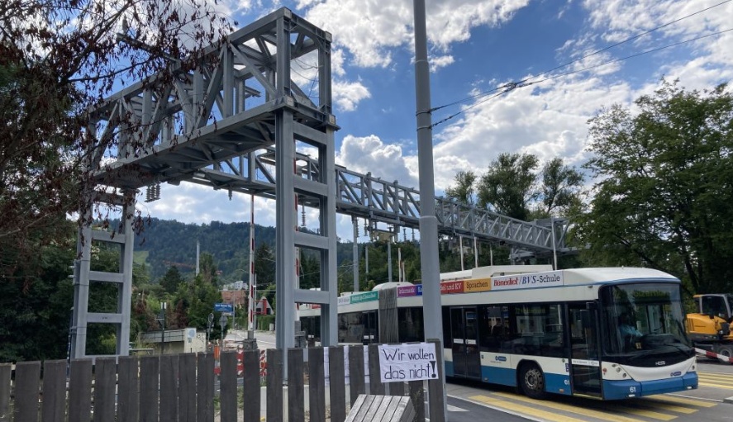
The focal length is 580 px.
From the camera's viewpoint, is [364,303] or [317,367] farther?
[364,303]

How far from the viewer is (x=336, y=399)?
6.30 metres

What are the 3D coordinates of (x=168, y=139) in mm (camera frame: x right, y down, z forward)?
(-4807, -1723, 13953)

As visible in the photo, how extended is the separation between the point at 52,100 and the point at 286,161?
5.82 meters

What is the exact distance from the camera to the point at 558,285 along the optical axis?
1338cm

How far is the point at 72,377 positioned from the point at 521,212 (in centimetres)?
5936

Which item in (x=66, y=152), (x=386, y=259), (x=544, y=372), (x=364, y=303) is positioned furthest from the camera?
(x=386, y=259)

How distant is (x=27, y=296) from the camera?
2291cm

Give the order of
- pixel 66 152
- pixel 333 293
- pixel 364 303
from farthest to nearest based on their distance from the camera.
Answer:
pixel 364 303 > pixel 333 293 > pixel 66 152

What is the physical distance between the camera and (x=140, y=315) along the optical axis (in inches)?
1665

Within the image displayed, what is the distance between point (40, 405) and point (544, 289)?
1104 cm

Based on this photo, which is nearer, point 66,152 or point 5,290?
point 66,152

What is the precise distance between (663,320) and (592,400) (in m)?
2.69

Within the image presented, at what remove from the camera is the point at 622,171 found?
3131 centimetres

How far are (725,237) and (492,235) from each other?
473 inches

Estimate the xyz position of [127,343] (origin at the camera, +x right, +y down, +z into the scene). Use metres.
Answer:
(-6.83, 3.80, 16.45)

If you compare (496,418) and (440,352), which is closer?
(440,352)

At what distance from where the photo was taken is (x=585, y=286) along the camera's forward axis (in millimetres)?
12648

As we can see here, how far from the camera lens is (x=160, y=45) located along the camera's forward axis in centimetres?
546

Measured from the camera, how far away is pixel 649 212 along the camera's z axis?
29.8 meters

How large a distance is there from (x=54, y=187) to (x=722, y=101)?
31.4m

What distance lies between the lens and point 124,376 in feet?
19.1

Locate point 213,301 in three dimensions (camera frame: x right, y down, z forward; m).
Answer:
(-17.26, 10.26, 65.00)
